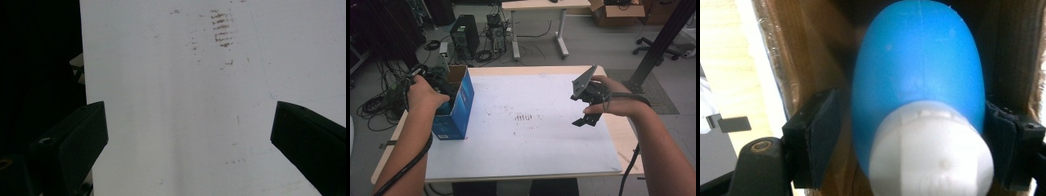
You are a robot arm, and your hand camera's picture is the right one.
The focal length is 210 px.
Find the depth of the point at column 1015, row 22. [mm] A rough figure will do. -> 79mm
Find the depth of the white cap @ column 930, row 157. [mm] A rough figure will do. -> 53mm
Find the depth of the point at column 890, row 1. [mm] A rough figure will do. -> 211mm
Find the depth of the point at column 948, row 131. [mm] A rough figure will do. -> 56mm
